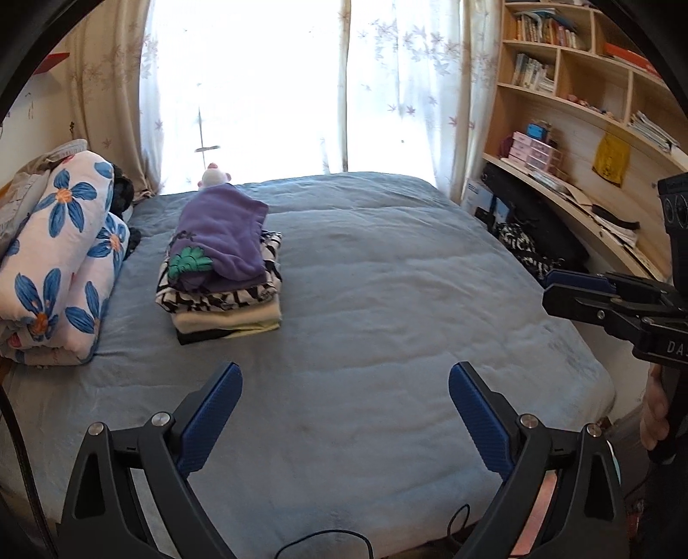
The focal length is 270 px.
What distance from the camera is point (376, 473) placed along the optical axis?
368 mm

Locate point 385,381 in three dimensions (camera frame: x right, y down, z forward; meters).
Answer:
(0.089, 0.187, 0.522)

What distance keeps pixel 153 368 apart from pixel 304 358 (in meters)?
0.371

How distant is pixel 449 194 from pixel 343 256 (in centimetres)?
100.1

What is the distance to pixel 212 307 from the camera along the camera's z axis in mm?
535

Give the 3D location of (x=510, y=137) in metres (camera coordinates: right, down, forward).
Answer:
(0.946, -0.871, 1.088)

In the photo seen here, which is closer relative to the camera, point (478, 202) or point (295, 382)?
point (295, 382)

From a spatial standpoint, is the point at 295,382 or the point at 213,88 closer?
the point at 295,382

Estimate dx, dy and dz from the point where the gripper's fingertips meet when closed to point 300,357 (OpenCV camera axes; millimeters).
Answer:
(-91, 108, 419)

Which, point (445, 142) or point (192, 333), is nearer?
point (192, 333)

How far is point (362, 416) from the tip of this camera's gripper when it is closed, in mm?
386

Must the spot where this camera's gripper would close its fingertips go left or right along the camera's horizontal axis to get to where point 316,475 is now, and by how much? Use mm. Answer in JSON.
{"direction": "left", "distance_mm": 44}

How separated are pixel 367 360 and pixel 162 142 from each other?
1.428 meters

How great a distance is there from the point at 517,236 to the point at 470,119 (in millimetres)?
735

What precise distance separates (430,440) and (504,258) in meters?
0.774

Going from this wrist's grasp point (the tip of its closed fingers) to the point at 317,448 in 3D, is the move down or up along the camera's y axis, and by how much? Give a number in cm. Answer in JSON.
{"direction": "down", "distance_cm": 24.0}

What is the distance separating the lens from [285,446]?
40.2 cm

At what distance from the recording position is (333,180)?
4.168 ft

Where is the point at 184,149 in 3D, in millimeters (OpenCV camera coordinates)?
(-867, -770, 1100)

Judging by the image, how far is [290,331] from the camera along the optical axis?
0.603 metres

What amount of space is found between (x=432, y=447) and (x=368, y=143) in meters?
1.381

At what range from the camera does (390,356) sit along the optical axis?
1.858 ft

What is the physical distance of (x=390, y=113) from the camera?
45.22 inches

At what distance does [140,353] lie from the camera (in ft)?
1.675

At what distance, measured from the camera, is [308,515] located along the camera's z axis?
303 millimetres

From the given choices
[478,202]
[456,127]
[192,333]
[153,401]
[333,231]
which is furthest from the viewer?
[478,202]

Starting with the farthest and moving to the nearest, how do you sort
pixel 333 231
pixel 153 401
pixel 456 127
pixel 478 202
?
pixel 478 202, pixel 456 127, pixel 333 231, pixel 153 401
